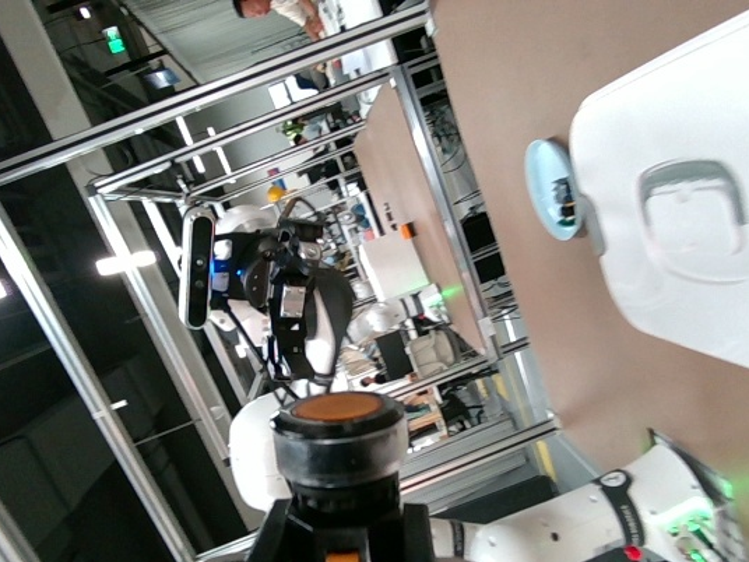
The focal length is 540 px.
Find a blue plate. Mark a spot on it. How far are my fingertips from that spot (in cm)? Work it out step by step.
Where the fingertips would meet: at (353, 534), depth ≈ 16.4 cm
Blue plate: at (554, 188), depth ≈ 96.3 cm
Forward = object depth - fingertip depth = 96.3 - 16.4 = 79.9 cm
Right of the fingertips ≈ 30.5 cm
Down from the fingertips ≈ -32.7 cm
Distance = sqrt(forward^2 + right^2 + down^2) = sqrt(79.9^2 + 30.5^2 + (-32.7)^2) = 91.6 cm
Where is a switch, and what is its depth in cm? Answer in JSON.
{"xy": [344, 436], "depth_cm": 13.3}
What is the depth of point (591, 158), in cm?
51.5
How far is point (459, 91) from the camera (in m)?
1.32
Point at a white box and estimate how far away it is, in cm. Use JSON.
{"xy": [721, 210], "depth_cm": 37.2}
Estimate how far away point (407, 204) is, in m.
2.87
